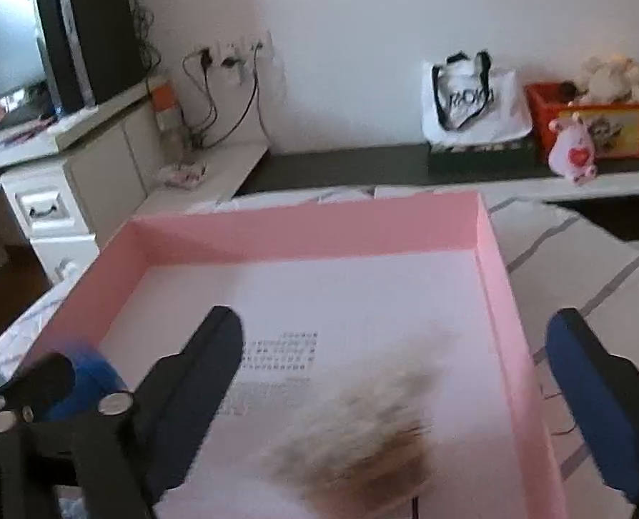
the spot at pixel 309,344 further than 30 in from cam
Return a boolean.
false

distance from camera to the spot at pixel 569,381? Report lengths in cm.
9.1 cm, roughly.

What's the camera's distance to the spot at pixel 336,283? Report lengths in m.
Roughly 0.320 m from the viewpoint.

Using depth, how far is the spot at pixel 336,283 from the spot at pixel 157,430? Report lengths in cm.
Roughly 25.0 cm.

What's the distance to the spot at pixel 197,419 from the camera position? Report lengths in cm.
9.1 cm.

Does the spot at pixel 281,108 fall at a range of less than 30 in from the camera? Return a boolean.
false

